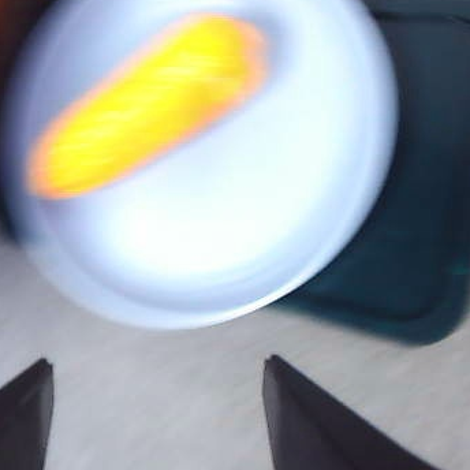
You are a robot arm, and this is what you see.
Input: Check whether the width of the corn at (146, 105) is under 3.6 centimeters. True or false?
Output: False.
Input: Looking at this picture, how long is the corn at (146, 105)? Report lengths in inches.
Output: 5.9 inches.
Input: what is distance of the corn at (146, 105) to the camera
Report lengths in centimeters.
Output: 30.2 centimeters.
